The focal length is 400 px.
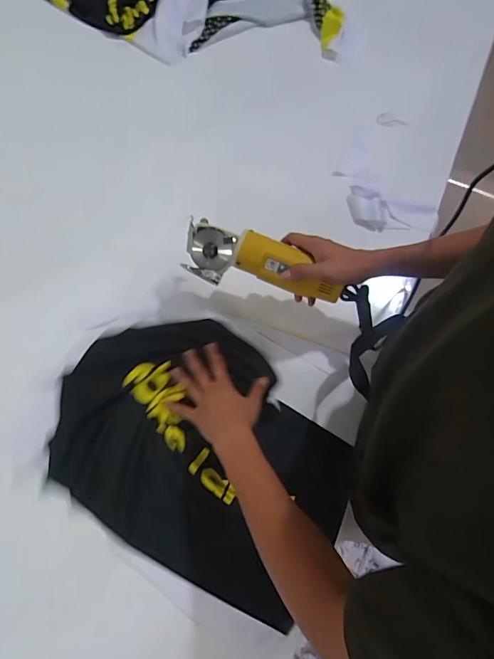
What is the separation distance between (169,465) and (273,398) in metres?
0.19

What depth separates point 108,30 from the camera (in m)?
0.92

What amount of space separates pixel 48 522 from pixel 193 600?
25.4 centimetres

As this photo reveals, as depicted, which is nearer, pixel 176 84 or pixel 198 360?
pixel 198 360

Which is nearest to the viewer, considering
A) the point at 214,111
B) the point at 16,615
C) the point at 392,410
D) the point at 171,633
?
the point at 392,410

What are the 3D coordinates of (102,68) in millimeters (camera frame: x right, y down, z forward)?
(-340, -615, 955)

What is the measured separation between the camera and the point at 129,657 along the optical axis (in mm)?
589

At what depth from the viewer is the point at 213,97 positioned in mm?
1068

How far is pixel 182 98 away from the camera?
104.5cm

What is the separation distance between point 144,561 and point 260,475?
232 mm

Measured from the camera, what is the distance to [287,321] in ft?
2.33

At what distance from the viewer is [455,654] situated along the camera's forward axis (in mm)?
232

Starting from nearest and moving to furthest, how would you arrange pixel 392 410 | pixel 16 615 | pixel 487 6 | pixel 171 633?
pixel 392 410
pixel 16 615
pixel 171 633
pixel 487 6

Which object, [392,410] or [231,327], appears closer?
[392,410]

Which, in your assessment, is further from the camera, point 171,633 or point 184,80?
point 184,80

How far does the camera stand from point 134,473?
23.56 inches

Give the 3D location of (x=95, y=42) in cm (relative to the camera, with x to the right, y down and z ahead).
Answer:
(-34.6, -65.7, 92.7)

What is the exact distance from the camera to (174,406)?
2.095 feet

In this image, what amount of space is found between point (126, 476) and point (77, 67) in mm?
932

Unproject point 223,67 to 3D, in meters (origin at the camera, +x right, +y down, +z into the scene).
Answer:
(-0.060, -0.656, 1.015)

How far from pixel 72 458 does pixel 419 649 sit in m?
0.50

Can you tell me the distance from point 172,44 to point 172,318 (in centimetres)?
69.6

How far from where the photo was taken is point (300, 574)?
0.40m
